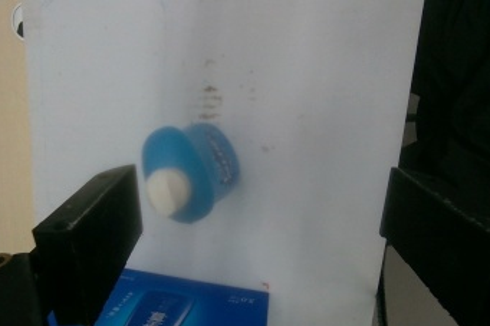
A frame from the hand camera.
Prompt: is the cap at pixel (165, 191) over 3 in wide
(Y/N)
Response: N

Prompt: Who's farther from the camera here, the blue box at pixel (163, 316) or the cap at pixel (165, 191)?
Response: the blue box

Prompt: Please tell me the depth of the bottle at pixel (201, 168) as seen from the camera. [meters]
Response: 0.254 m

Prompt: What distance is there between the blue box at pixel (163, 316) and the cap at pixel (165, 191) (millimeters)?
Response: 211 mm

